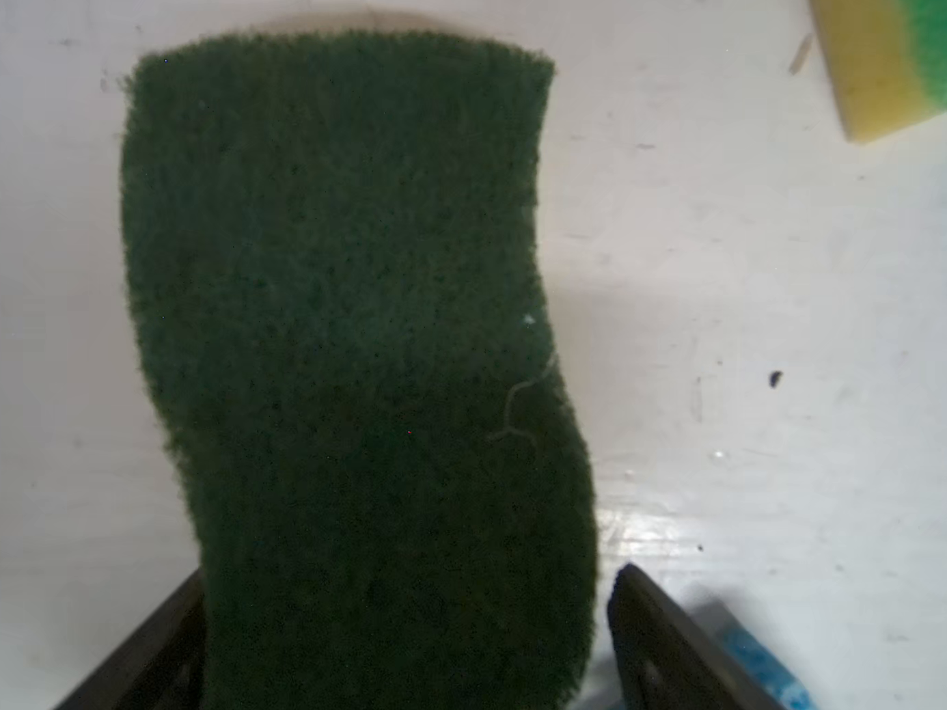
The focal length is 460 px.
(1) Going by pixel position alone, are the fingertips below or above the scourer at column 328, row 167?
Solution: below
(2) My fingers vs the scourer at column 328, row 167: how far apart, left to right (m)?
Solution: 0.013 m left
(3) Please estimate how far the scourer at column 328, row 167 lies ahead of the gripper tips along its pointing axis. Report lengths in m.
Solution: 0.014 m
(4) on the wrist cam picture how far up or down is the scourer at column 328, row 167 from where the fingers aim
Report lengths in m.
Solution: 0.076 m up
